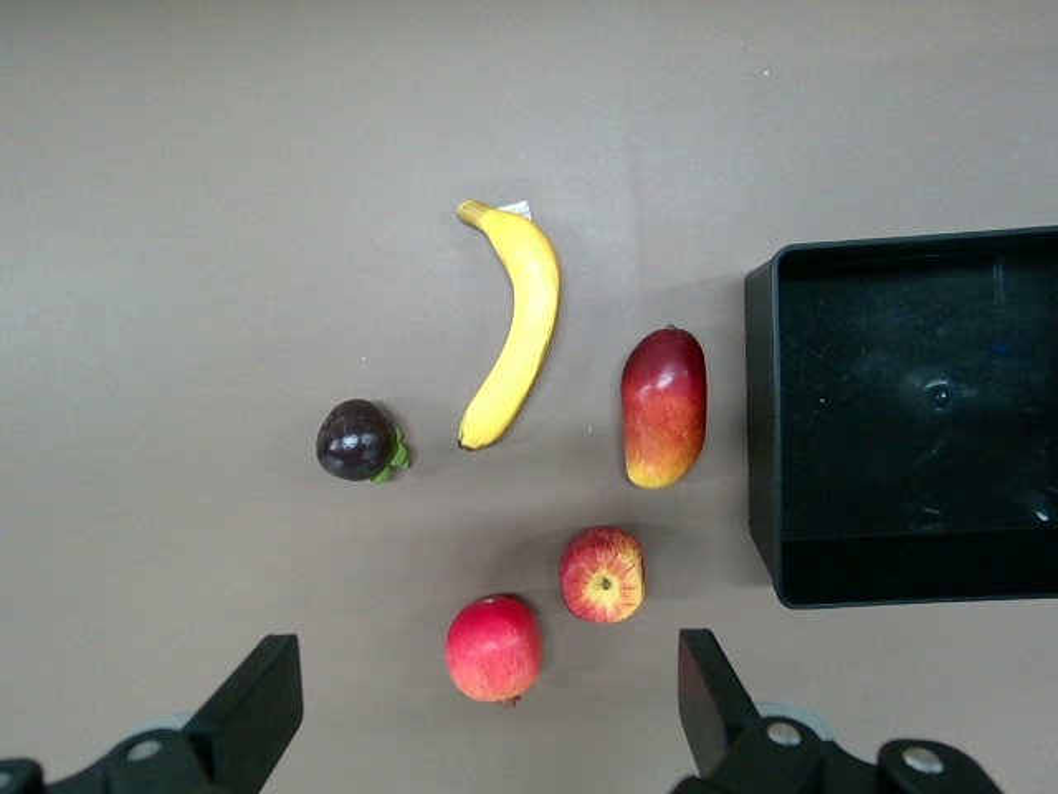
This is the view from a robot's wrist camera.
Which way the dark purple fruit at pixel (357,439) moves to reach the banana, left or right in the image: right.
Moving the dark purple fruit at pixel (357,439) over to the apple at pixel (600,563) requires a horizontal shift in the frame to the right.
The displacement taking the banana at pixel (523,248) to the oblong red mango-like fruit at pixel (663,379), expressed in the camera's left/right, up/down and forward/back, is 10 centimetres right, 10 centimetres down and 1 centimetre back.
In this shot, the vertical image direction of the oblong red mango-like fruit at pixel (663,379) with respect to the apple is up.
